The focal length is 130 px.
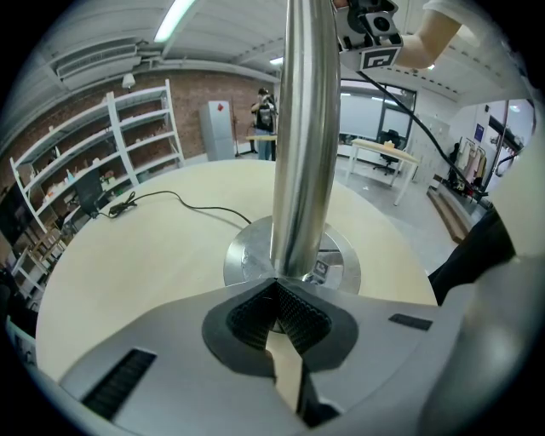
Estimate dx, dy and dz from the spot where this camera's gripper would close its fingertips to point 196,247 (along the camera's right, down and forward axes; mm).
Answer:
(-126, -6, 62)

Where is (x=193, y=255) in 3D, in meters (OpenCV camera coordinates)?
(-0.116, 0.056, 0.161)

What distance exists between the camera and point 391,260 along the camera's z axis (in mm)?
143

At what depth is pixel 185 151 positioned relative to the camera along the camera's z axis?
8.049 ft

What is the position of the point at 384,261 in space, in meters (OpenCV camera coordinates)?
(0.153, 0.065, 0.143)

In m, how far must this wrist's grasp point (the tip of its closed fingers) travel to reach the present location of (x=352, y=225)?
0.159

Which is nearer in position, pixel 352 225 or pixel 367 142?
pixel 352 225

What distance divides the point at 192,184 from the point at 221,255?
31.1 cm

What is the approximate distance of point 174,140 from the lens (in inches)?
81.69

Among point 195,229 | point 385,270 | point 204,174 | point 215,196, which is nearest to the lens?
point 385,270

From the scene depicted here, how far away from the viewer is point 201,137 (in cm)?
261.2

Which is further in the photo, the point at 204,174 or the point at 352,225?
the point at 204,174

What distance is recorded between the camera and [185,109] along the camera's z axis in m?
1.987

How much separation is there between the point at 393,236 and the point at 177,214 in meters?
0.422

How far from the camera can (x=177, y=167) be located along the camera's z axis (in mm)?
2393

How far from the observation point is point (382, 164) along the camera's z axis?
9.375 ft

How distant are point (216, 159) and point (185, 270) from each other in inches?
125.45

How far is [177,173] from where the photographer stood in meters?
0.460

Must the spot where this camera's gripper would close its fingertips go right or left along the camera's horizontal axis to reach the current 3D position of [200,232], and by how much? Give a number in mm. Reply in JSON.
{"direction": "left", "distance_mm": 133}

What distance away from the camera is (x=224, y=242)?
0.592 ft

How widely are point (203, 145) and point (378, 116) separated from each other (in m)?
4.908

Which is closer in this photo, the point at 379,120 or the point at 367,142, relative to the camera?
the point at 367,142

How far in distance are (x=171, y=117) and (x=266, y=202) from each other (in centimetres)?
270.7

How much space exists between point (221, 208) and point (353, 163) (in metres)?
3.264

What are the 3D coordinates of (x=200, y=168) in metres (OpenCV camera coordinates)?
(-0.317, -0.203, 0.482)

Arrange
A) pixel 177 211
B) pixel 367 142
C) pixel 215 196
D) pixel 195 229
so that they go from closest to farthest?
pixel 195 229, pixel 177 211, pixel 215 196, pixel 367 142
